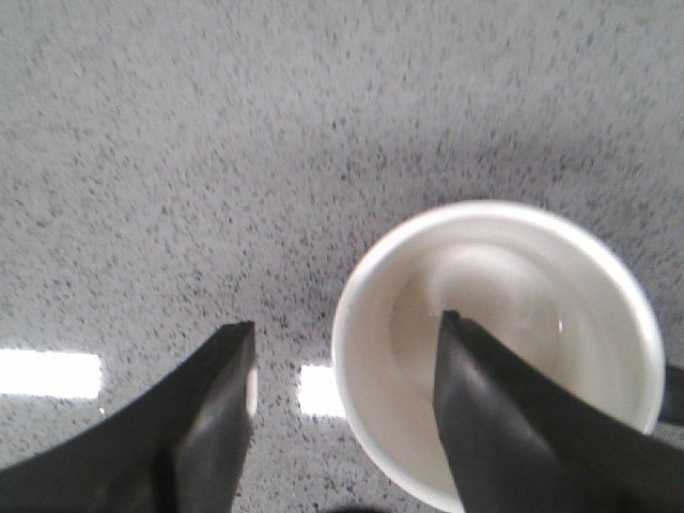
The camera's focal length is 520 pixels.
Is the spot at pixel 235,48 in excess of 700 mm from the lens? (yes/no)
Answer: no
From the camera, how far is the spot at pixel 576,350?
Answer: about 204 mm
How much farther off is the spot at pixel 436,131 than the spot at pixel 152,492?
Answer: about 193 mm
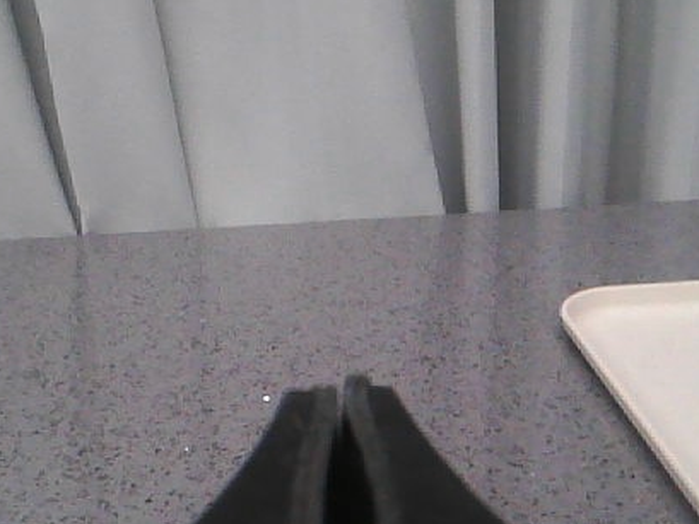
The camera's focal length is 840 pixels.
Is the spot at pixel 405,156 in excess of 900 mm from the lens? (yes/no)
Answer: no
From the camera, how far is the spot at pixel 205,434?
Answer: about 360 mm
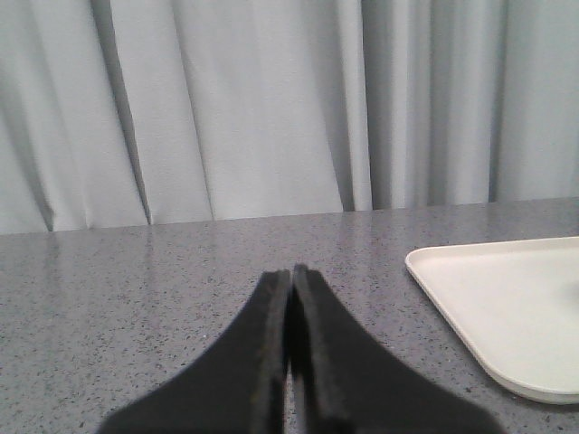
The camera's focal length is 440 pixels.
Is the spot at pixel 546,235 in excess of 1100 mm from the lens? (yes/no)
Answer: no
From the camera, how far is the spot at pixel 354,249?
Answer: about 500 mm
